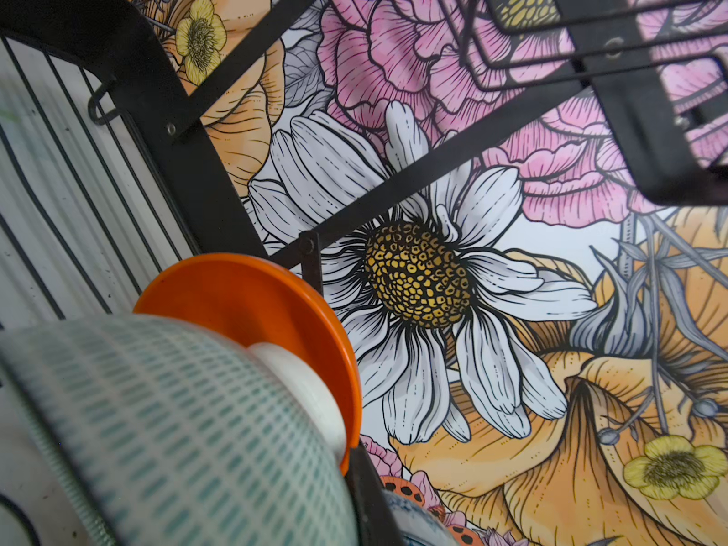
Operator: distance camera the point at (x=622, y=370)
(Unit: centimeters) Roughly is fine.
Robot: Close to 27 centimeters.
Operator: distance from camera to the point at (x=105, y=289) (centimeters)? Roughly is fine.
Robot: Approximately 14 centimeters.
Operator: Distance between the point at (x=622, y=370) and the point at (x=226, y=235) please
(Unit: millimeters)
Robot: Best guess: 317 millimeters.
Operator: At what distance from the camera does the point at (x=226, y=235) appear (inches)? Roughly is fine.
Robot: It's about 7 inches away.
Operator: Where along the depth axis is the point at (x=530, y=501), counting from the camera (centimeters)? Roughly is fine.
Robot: It's 31 centimeters away.
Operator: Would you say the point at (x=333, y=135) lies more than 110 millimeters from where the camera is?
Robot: yes
